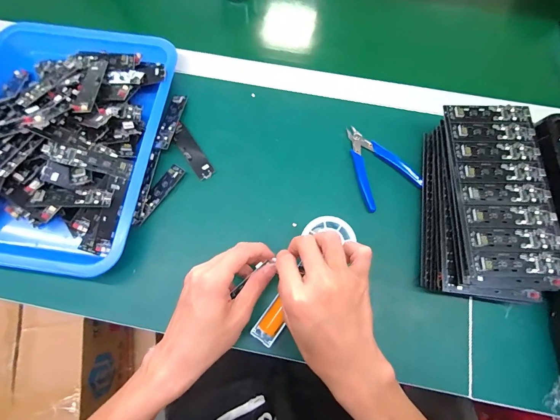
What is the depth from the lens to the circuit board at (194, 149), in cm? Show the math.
Edges: (176, 128), (209, 177)
True size across the line of sight ≈ 7.9 cm
Size in pixels = √((209 - 176)² + (177 - 128)²) = 59 px
Focal length ≈ 300 px
Depth = focal length × true size / size in pixels = 300 × 7.9 / 59 = 40.2 cm
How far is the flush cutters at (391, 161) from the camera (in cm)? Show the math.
Edges: (346, 129), (421, 187)
True size across the line of sight ≈ 12.4 cm
Size in pixels = √((421 - 346)² + (187 - 129)²) = 95 px
Depth = focal length × true size / size in pixels = 300 × 12.4 / 95 = 39.2 cm
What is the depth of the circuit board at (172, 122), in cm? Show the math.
Edges: (181, 95), (160, 149)
True size across the line of sight ≈ 7.8 cm
Size in pixels = √((181 - 160)² + (149 - 95)²) = 58 px
Depth = focal length × true size / size in pixels = 300 × 7.8 / 58 = 40.3 cm
